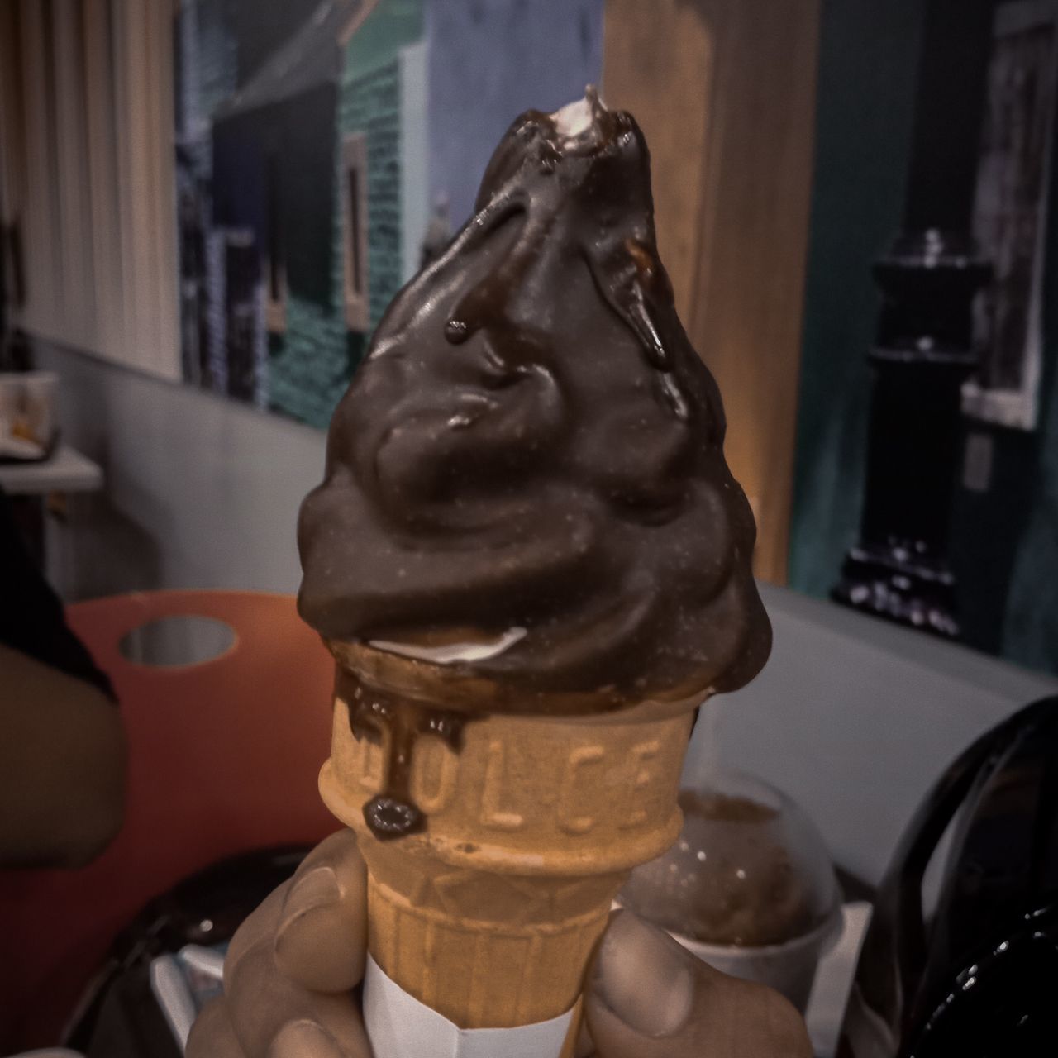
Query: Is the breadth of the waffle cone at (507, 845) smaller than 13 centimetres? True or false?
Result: true
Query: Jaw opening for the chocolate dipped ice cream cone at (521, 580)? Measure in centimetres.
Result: approx. 7.1 centimetres
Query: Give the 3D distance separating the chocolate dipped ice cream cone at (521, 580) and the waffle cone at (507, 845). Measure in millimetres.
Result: approx. 42 millimetres
